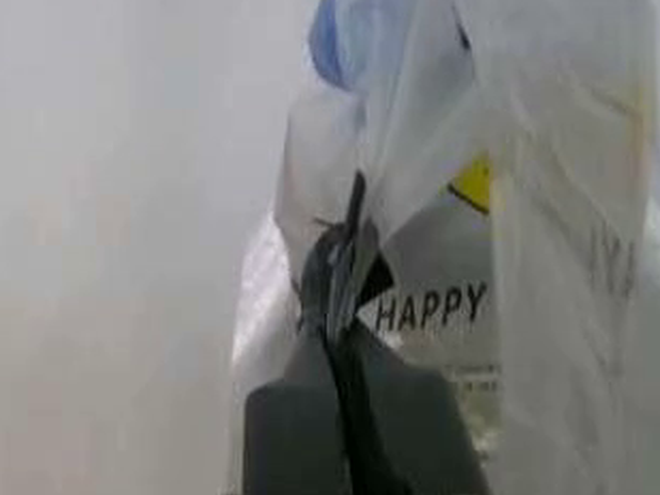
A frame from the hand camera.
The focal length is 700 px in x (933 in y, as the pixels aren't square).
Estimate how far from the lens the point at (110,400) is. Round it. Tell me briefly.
Close to 0.70 meters.
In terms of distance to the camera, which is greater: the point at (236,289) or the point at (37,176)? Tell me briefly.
The point at (37,176), by depth.
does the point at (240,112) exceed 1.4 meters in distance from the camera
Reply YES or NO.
NO.
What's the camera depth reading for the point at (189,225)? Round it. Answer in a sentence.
That's 0.64 meters.
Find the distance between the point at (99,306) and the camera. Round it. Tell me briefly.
Estimated at 0.70 meters.
